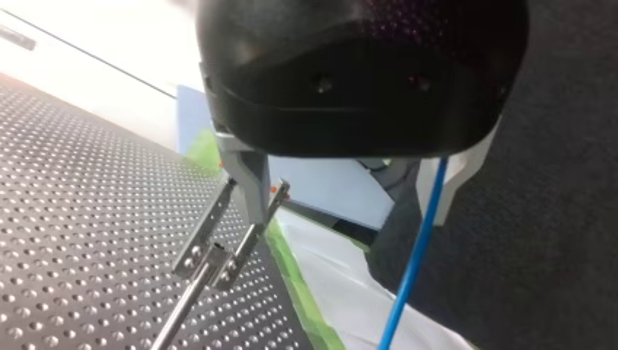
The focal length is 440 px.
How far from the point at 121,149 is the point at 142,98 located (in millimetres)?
562

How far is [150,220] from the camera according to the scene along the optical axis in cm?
50.7

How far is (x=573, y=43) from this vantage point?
2.343 ft

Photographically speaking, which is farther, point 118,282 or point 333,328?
point 333,328

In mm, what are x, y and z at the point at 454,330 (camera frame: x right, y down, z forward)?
(257, 260, 816)

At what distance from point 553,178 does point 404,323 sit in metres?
0.34

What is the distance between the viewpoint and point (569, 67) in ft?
2.35

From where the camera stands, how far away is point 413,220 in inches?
34.61

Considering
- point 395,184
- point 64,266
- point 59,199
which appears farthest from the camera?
point 395,184

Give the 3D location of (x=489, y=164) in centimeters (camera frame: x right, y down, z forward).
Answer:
(31.1, -4.4, 79.0)

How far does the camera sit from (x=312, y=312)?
0.52 metres

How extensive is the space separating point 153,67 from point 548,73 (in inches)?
37.92

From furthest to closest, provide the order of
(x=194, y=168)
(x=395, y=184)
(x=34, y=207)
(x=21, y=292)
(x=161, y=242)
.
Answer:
(x=395, y=184), (x=194, y=168), (x=161, y=242), (x=34, y=207), (x=21, y=292)

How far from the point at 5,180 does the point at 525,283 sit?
74.6cm

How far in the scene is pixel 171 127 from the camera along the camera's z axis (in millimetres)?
1238

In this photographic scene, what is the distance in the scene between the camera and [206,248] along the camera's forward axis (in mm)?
214

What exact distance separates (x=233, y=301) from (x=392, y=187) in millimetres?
999

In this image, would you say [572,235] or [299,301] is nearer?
[299,301]

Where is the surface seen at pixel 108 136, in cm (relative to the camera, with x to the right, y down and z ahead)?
(-32.2, -8.2, 69.6)

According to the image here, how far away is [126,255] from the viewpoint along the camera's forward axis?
0.41 m

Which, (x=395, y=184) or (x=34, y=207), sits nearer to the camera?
(x=34, y=207)

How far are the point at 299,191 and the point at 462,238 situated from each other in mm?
374

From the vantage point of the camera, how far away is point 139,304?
353 mm
